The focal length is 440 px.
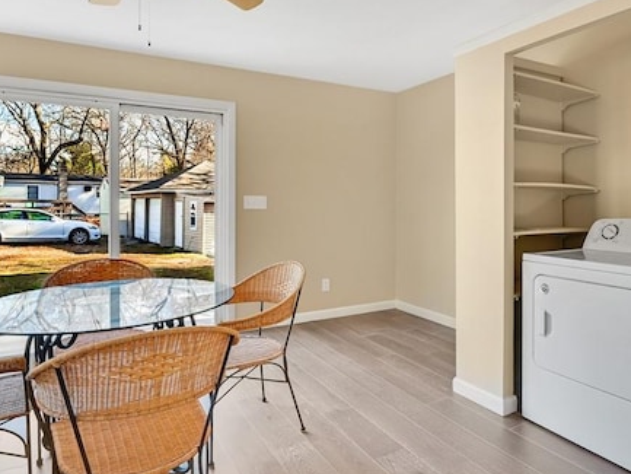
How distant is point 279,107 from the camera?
4.06 meters

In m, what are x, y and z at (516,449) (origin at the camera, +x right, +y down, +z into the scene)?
(0.98, 1.03, 2.12)

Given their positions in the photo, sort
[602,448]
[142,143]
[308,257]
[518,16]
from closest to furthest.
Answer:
[602,448]
[518,16]
[142,143]
[308,257]

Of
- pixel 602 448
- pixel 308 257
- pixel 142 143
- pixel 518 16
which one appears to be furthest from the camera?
pixel 308 257

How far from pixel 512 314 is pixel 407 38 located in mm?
1997

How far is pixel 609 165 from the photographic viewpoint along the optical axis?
277 centimetres

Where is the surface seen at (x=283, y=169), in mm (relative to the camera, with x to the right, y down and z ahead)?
(-297, -638, 4127)

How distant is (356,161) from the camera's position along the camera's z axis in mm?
4503

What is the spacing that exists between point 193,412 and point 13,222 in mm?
2497

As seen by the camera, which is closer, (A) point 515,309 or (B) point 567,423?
(B) point 567,423

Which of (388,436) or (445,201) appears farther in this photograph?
(445,201)

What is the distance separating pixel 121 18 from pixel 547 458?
344 cm

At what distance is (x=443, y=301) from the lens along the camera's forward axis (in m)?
4.19

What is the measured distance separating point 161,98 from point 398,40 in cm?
193

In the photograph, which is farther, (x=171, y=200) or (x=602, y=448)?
(x=171, y=200)

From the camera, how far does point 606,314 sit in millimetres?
1982

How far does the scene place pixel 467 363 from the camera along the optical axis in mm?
2723

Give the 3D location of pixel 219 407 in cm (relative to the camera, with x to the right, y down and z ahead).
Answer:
(-56, 100, 264)

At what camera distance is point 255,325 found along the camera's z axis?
2157mm

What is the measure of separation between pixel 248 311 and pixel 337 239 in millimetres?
1134

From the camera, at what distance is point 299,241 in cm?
426

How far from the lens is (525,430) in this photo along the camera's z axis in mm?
2298

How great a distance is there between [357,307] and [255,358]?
8.40ft
